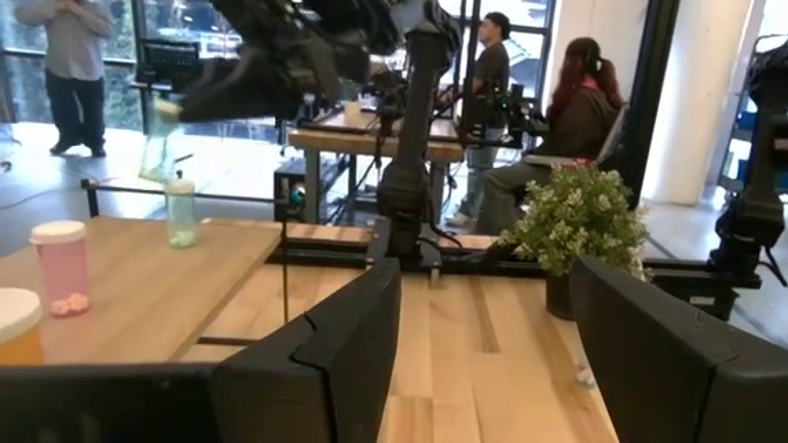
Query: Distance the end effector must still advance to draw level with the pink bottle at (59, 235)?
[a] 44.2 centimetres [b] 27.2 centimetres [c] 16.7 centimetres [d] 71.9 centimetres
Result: c
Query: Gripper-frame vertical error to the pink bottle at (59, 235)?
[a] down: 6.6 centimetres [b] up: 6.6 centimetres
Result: a
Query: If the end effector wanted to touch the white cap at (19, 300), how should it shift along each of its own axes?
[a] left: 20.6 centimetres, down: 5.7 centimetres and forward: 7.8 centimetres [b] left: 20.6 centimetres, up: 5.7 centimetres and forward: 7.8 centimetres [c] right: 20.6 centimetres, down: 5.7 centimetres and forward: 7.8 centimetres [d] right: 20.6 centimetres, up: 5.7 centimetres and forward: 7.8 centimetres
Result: a
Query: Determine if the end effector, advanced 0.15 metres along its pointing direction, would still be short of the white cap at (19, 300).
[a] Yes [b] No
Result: b
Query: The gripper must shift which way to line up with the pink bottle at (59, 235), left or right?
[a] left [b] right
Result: a
